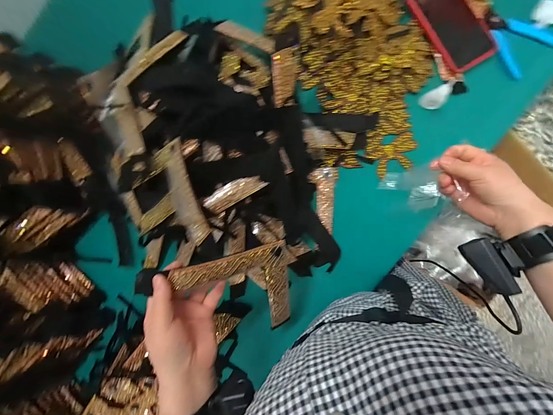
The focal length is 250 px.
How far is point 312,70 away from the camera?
1.515ft

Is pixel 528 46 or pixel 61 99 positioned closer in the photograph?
pixel 528 46

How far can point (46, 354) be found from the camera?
43.5 cm

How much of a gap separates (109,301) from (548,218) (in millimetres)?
702

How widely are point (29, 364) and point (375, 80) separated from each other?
0.775 meters

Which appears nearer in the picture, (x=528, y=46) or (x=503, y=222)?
(x=503, y=222)

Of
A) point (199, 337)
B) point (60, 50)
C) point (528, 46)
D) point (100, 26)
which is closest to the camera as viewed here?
point (199, 337)

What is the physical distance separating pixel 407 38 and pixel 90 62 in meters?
0.622

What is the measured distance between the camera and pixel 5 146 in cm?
43.8

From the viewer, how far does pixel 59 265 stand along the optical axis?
49.5cm

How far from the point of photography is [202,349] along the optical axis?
0.882 feet

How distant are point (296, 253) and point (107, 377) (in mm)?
380

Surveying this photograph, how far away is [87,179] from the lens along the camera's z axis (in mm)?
482

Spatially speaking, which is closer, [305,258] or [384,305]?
[384,305]

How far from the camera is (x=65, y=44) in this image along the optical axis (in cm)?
46.4

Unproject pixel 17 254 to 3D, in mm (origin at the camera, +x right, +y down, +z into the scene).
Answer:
(-475, 87, 455)

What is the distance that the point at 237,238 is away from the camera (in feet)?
1.426

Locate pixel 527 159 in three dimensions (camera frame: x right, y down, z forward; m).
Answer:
(0.506, -0.097, 0.498)

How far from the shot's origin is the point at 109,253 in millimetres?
520

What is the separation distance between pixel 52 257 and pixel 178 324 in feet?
1.305

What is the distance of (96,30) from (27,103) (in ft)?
0.718

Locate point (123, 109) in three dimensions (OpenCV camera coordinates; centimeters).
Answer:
(-22.7, -14.5, 36.9)

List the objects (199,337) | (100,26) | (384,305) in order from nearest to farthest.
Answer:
(199,337)
(384,305)
(100,26)
